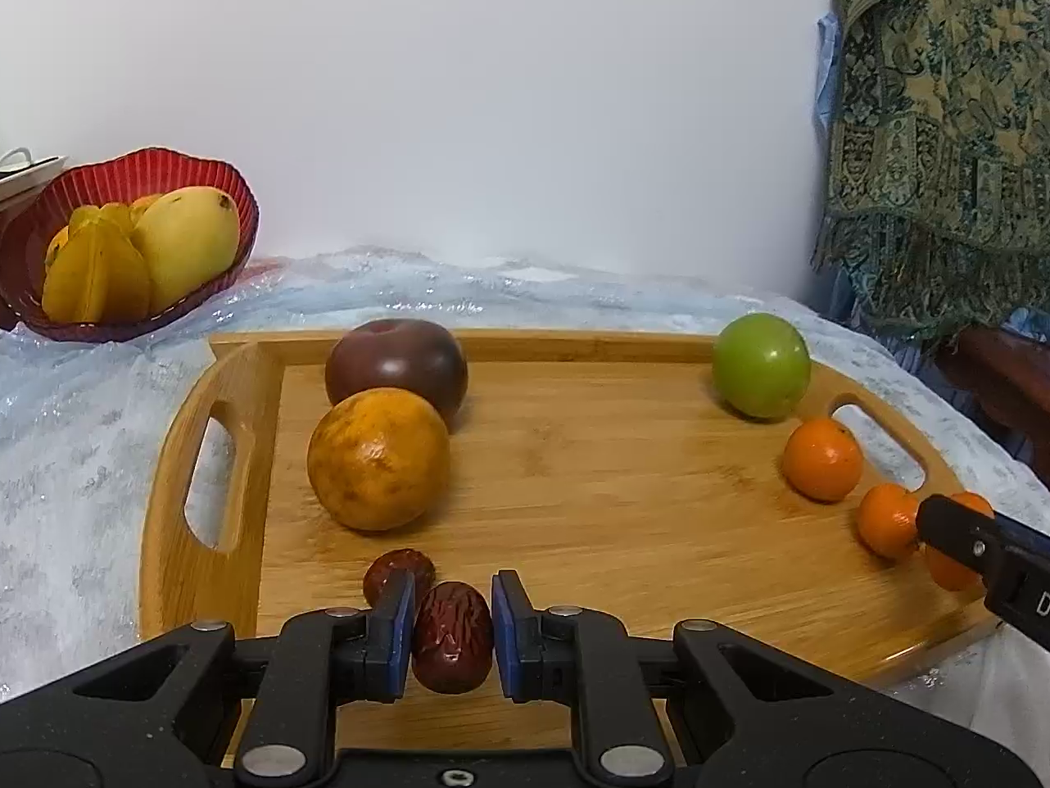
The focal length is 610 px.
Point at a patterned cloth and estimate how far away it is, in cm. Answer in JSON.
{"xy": [916, 106], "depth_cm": 49.6}
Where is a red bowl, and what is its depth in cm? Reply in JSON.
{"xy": [142, 173], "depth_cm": 45.6}
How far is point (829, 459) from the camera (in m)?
0.25
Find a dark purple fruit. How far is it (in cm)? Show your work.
Pixel: (407, 354)
Opposite edges: (330, 354), (467, 378)
Size in the image = sqrt((467 - 330)^2 + (378 - 354)^2) = 139 px
True size ≈ 6.2 cm
Distance from the camera = focal length * true size / size in the image = 610 * 6.2 / 139 = 27.2 cm
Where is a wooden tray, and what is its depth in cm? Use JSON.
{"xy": [603, 472], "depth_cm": 27.1}
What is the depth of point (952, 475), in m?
0.24
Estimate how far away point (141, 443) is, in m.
0.27
